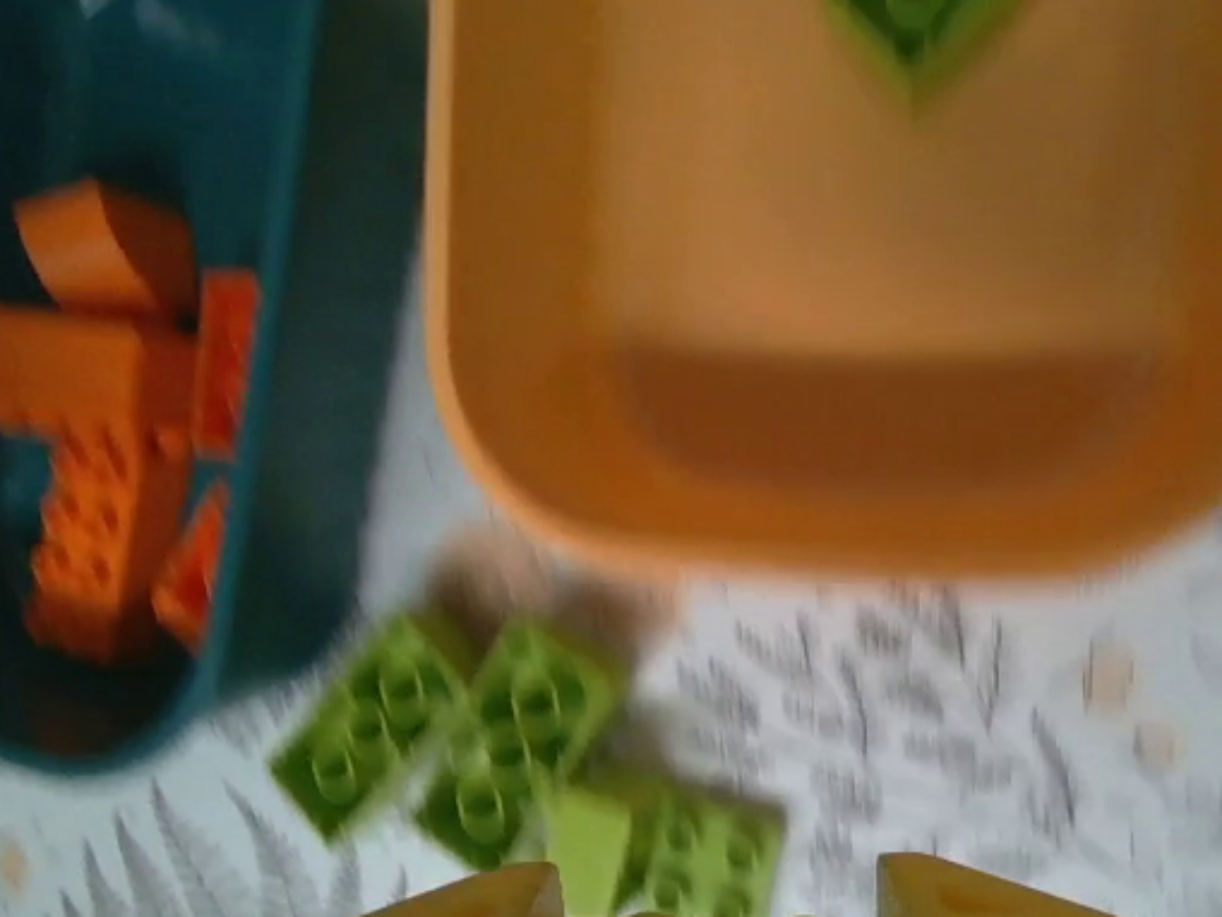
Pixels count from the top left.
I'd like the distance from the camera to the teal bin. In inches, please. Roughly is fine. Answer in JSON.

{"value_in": 11}

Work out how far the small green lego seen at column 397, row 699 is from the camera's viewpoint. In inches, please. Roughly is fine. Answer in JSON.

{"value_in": 10}

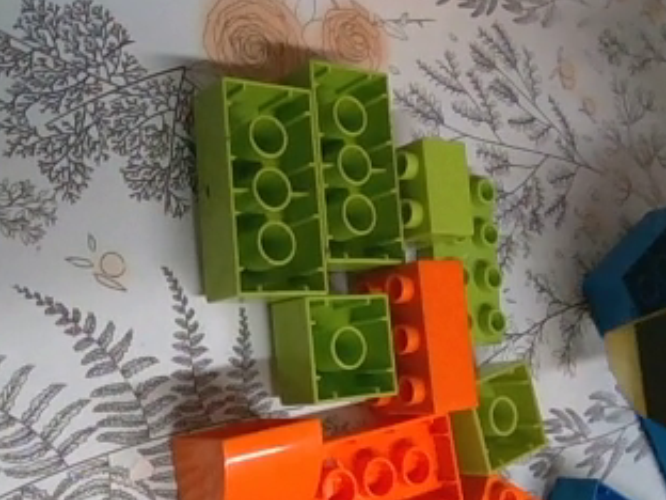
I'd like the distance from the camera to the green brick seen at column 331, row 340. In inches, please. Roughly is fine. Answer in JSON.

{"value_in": 10}

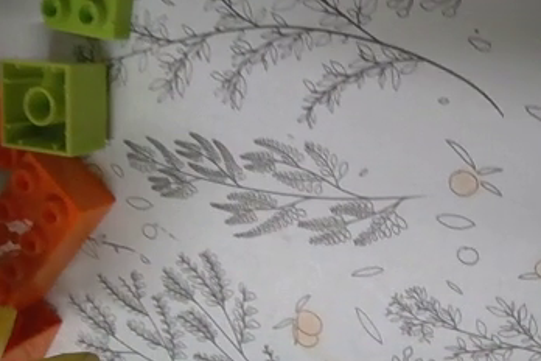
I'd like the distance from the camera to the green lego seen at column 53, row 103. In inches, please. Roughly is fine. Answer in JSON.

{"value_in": 8}

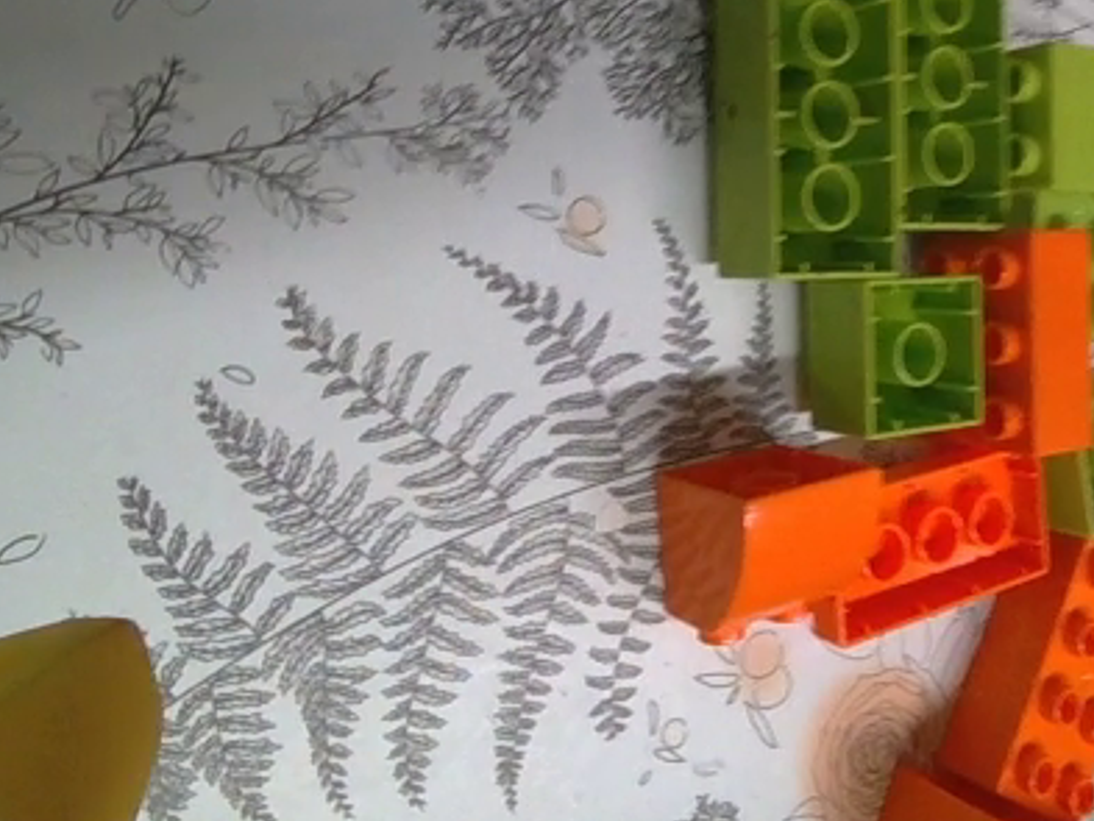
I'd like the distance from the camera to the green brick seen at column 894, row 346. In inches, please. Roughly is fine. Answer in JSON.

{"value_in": 9}

